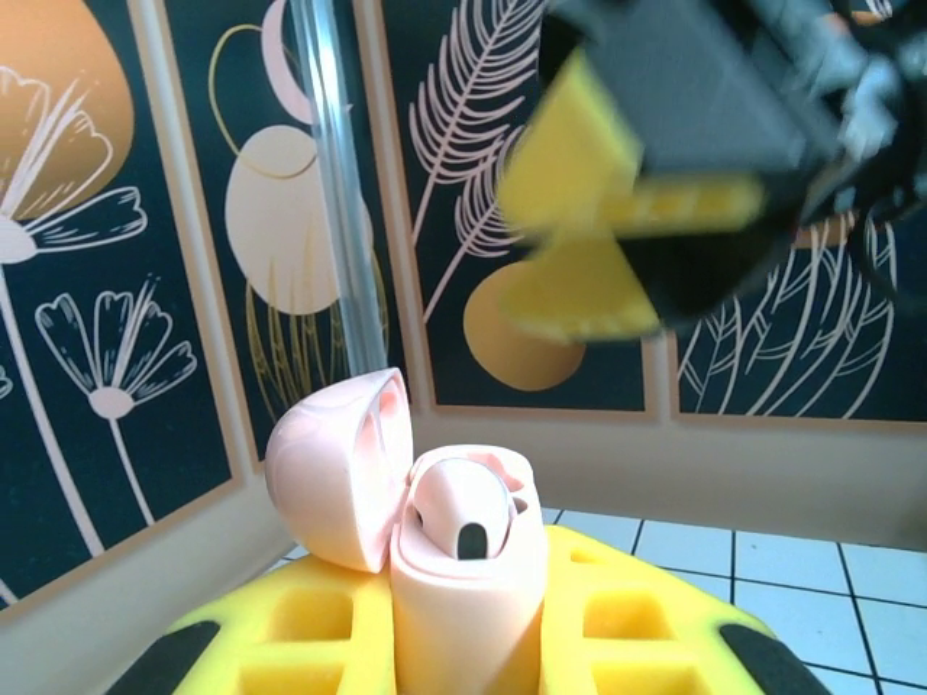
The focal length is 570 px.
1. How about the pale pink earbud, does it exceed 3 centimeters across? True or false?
false
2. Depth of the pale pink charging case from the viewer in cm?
about 6.5 centimeters
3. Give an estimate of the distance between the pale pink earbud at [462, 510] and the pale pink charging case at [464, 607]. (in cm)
about 1.2 centimeters
